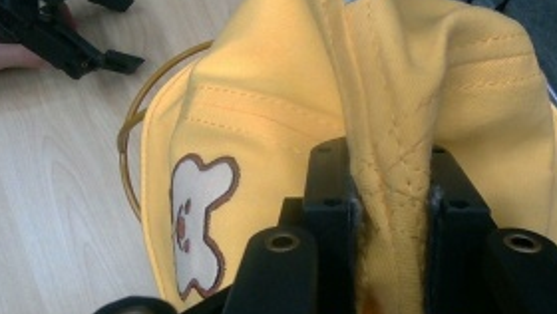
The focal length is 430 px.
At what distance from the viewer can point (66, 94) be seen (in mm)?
471

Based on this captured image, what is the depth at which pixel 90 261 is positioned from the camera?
416mm

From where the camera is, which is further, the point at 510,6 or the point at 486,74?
the point at 510,6

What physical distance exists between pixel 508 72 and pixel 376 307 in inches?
2.70

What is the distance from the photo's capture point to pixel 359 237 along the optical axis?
0.280 feet

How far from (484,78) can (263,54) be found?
0.06 m

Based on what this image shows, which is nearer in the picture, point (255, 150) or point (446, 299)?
point (446, 299)

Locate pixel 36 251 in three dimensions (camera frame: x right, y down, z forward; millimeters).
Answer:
(-215, 85, 417)

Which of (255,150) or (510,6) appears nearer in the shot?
(255,150)

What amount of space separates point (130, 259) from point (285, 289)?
0.39m

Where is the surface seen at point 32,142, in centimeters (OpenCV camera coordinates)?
(-23.6, -1.4, 45.2)

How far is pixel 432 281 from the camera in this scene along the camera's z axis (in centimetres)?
8.0

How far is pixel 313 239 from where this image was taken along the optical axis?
0.07 meters

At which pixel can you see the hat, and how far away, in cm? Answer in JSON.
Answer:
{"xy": [430, 68], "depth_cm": 8.6}

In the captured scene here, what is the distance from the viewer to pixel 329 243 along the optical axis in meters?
0.08

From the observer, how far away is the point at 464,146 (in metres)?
0.12

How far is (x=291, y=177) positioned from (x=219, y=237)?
2.5 centimetres

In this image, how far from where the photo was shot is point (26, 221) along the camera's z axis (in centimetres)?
42.6
